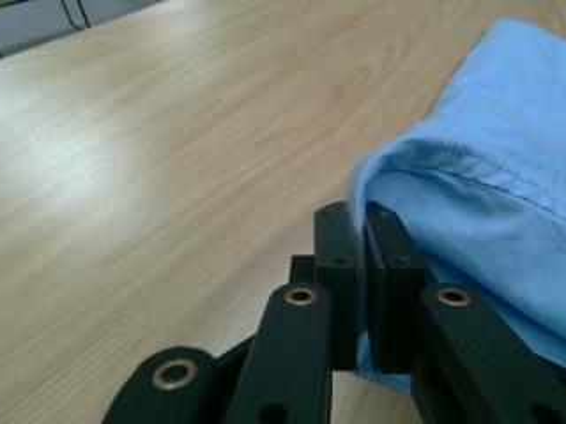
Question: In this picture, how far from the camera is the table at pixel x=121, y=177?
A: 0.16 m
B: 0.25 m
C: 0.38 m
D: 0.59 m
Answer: B: 0.25 m

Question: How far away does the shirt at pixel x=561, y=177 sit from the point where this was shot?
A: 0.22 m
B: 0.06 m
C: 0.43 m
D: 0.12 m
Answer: A: 0.22 m

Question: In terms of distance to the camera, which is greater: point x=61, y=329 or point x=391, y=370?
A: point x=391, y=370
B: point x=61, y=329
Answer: B: point x=61, y=329

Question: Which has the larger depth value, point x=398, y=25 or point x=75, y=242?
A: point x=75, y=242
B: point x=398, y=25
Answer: B: point x=398, y=25

